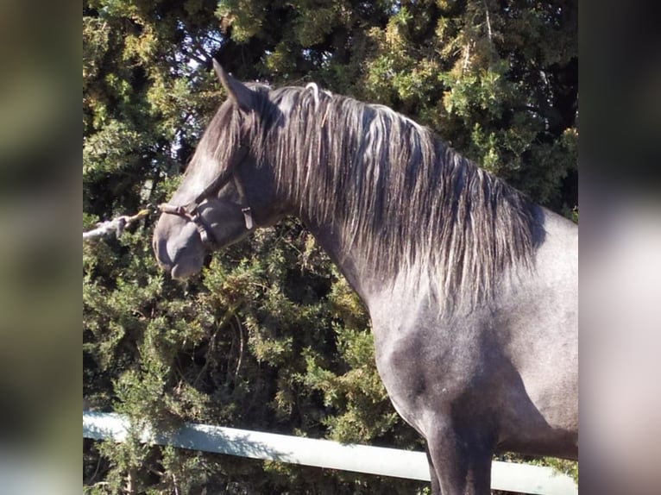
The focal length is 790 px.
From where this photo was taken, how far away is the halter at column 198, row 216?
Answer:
Looks like 235.4 cm.
